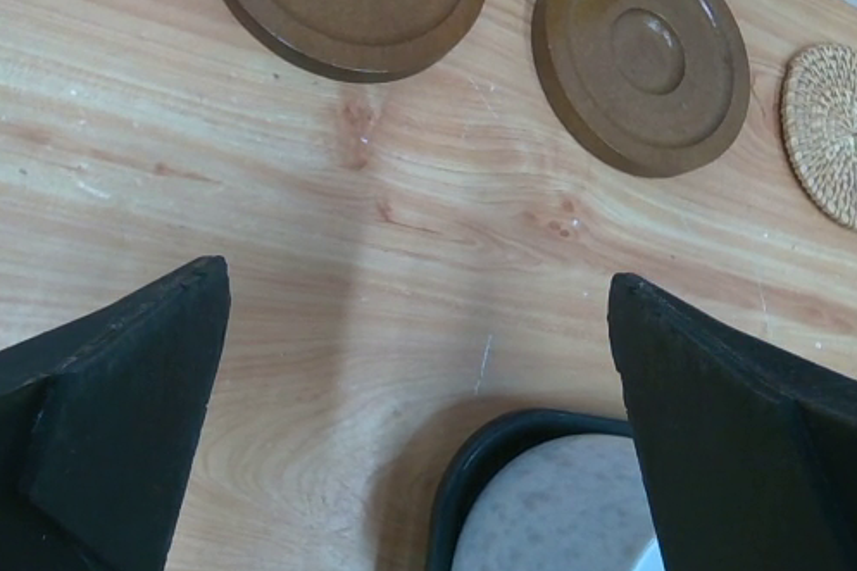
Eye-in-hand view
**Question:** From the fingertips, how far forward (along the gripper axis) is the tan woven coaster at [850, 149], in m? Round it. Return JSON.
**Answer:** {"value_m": 0.16}

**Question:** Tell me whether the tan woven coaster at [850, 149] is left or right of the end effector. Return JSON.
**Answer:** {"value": "right"}

